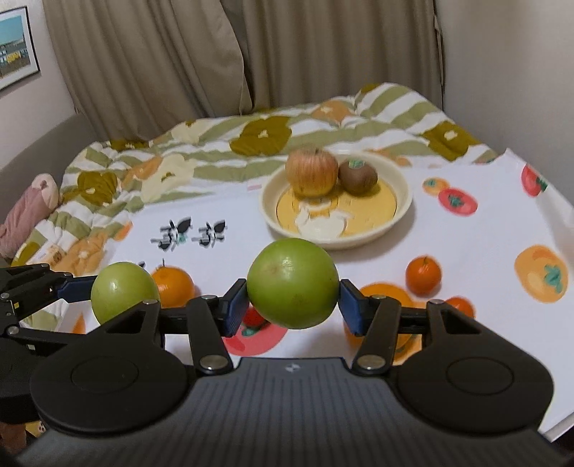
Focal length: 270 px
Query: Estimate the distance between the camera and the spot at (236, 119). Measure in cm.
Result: 114.8 centimeters
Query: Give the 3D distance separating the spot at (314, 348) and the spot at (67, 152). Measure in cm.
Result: 159.1 centimeters
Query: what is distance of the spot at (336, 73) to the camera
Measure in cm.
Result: 123.1 centimeters
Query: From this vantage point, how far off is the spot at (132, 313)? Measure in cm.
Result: 7.9 centimeters
